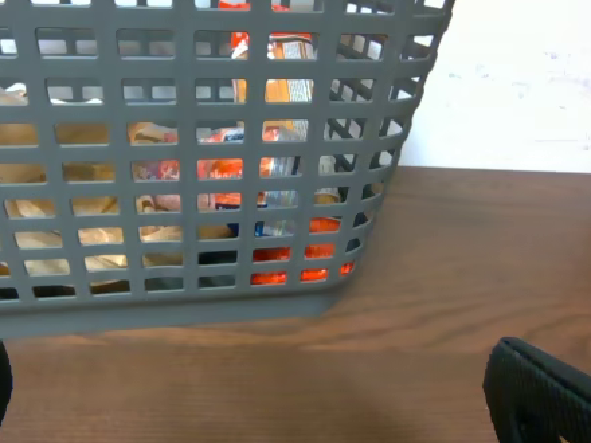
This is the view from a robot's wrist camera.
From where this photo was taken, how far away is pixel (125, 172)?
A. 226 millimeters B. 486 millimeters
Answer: A
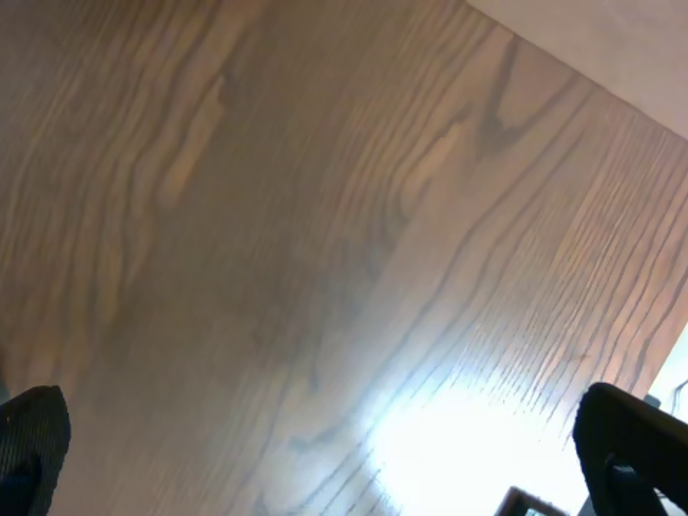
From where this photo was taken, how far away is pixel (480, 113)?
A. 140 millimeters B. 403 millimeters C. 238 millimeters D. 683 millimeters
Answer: B
